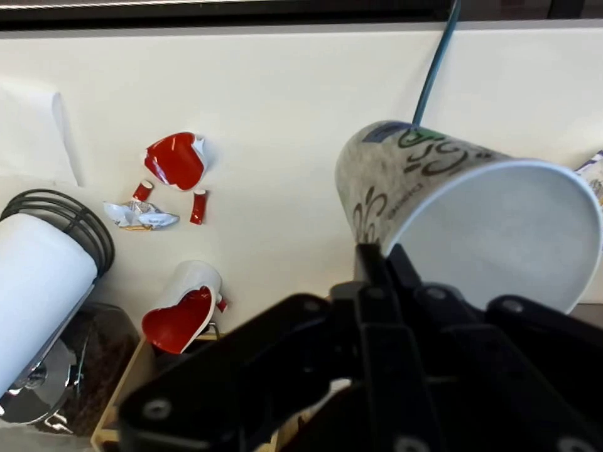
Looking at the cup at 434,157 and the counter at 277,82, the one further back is the counter.
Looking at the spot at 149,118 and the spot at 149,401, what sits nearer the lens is the spot at 149,401.
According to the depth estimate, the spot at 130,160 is 60.3 centimeters from the camera.
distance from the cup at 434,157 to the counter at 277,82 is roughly 38.4 centimeters
